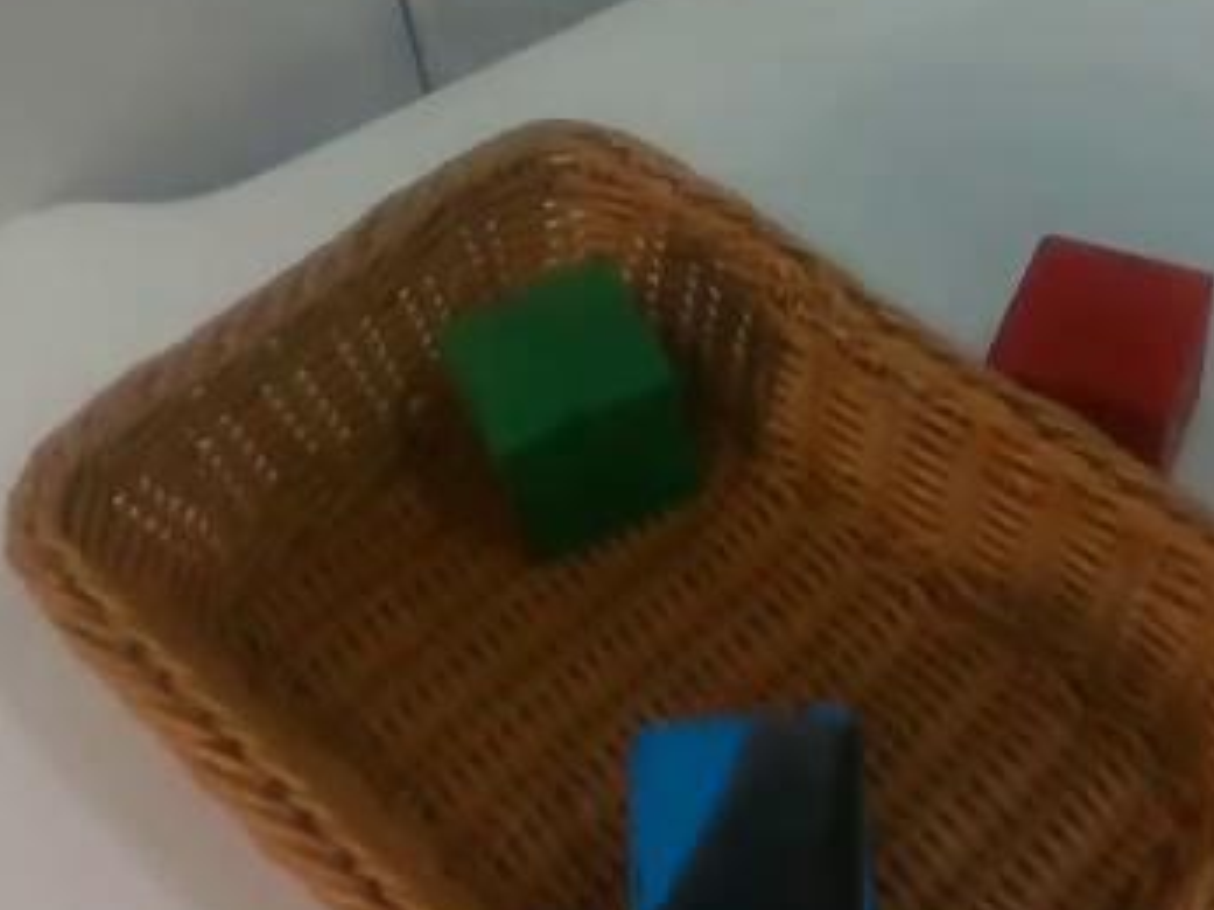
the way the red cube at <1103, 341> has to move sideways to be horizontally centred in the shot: left.
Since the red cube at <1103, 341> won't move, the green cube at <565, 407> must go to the right in the image to meet it.
